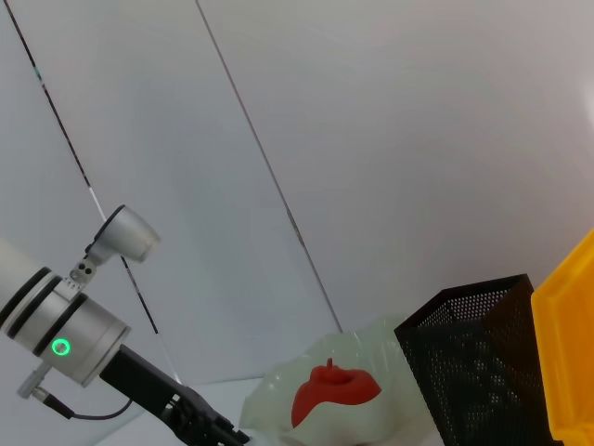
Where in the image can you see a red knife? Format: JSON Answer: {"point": null}
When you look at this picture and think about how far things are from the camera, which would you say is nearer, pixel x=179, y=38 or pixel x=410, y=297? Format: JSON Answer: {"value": "pixel x=410, y=297"}
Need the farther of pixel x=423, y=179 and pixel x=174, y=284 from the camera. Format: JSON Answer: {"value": "pixel x=174, y=284"}
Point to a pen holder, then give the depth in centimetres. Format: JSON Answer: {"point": [474, 372], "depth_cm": 35.6}
